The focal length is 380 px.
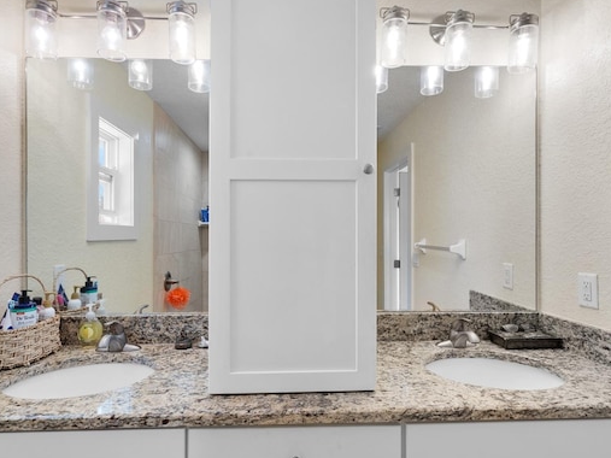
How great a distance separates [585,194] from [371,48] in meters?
0.94

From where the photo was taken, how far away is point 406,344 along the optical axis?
4.89 feet

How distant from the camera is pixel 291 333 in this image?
0.99 metres

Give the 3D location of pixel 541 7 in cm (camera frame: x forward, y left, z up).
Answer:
(164, -100, 93)

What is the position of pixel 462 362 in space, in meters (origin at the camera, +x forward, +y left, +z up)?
(1.38, -0.57, -0.49)

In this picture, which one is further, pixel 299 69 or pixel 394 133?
pixel 394 133

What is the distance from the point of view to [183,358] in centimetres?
127

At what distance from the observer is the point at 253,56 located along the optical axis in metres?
1.01

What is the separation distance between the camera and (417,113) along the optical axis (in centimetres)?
159

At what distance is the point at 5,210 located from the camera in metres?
1.36

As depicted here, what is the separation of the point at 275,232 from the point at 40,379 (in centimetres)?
92

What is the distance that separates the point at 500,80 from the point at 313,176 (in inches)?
45.0

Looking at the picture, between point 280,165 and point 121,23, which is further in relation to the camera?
point 121,23

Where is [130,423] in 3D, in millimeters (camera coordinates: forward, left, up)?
(859, 409, -455)

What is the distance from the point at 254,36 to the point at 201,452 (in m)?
1.06

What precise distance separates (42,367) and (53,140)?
2.85ft

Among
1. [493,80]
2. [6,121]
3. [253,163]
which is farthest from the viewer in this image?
[493,80]

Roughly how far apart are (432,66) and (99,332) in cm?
171

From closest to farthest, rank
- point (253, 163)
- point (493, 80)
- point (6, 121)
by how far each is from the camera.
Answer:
point (253, 163) → point (6, 121) → point (493, 80)

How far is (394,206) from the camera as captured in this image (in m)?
1.58

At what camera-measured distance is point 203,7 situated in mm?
1563

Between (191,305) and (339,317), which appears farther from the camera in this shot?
(191,305)

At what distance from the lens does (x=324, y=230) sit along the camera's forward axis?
1.00 metres
